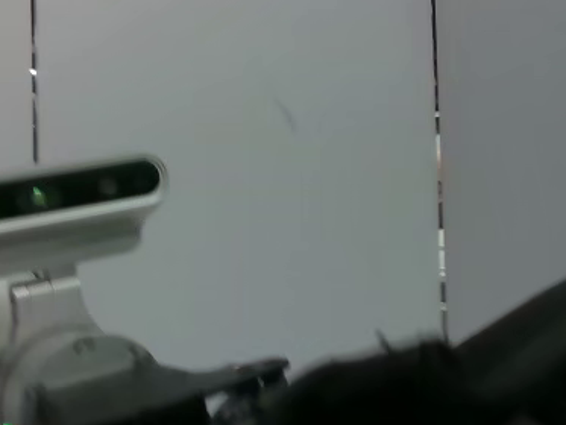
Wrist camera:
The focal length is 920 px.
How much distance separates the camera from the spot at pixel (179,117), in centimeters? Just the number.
85.2
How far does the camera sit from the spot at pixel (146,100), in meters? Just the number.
0.843
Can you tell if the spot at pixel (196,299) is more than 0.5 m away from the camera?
Yes.
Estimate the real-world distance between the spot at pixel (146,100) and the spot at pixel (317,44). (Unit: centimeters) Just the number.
17.8
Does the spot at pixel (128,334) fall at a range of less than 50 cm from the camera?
No.
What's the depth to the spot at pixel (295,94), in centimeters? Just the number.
88.6
